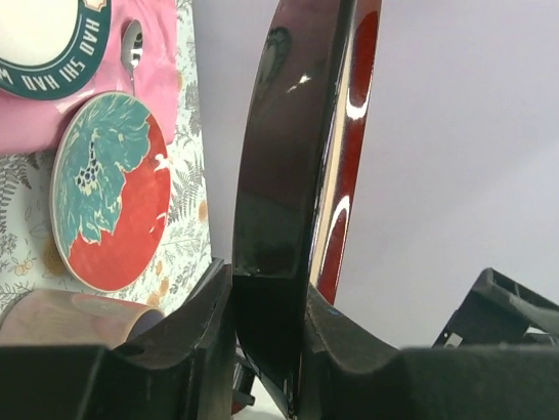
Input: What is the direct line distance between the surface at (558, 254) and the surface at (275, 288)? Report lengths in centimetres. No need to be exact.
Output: about 76 cm
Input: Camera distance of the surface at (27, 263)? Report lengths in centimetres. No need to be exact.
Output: about 34 cm
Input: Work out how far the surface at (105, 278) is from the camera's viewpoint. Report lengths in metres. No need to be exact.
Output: about 0.42 m
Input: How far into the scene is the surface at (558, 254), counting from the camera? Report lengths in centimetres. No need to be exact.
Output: about 69 cm
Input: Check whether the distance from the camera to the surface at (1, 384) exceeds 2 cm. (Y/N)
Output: Y
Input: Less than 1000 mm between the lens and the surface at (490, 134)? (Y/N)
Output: Y
